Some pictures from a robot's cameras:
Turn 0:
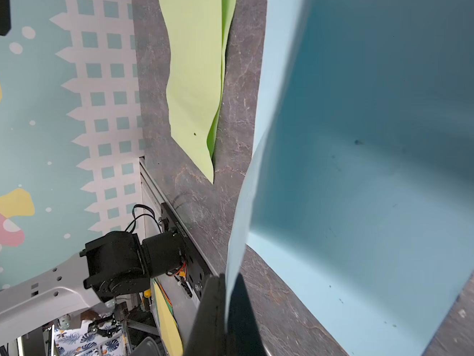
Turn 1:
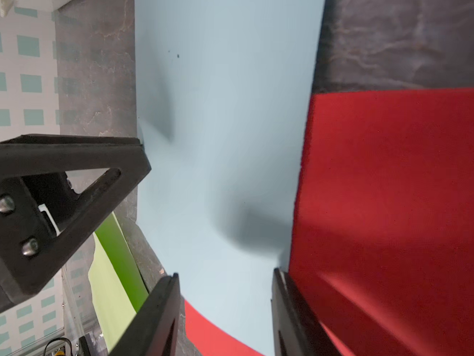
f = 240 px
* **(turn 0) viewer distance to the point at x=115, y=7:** 19.5 inches
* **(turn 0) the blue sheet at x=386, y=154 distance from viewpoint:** 5.1 inches
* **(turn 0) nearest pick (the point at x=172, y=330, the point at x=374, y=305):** the point at x=374, y=305
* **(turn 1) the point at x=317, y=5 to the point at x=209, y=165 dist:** 3.1 inches
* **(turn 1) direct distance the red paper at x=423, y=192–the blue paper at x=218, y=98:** 3.3 inches
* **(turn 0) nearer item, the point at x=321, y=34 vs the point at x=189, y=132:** the point at x=321, y=34
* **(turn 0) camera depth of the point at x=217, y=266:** 13.6 inches
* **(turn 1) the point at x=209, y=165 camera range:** 5.0 inches
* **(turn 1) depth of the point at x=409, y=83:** 2.6 inches
